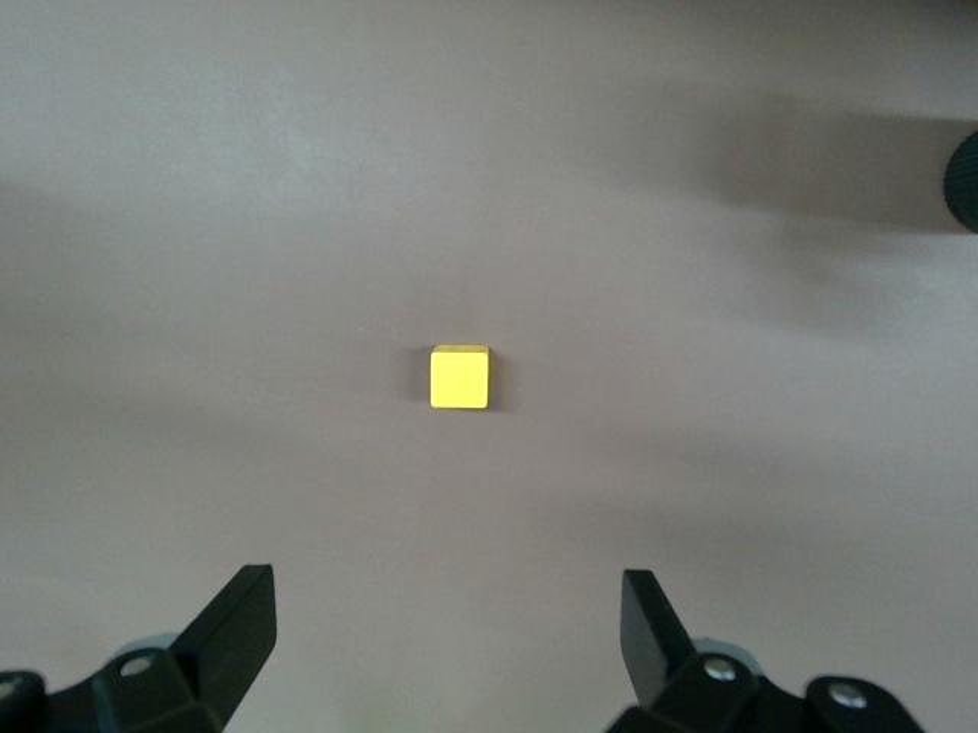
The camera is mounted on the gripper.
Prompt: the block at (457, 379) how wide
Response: 2.1 inches.

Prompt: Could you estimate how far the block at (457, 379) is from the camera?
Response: 20.2 inches.

